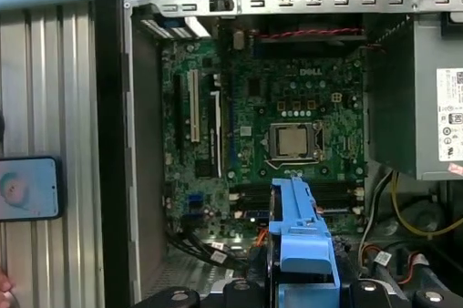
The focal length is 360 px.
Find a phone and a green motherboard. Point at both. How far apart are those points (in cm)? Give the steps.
Phone: at (22, 186), depth ≈ 44.0 cm
Green motherboard: at (251, 120), depth ≈ 44.1 cm
Offset in the image plane ≈ 29.5 cm
Depth offset = 44.1 − 44.0 = 0.1 cm
Total distance = √(offset in the image plane² + depth offset²) = √(29.5² + 0.1²) = 29.5 cm
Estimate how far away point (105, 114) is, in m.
0.283
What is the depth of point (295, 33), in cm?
29.2
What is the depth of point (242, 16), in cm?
29.1
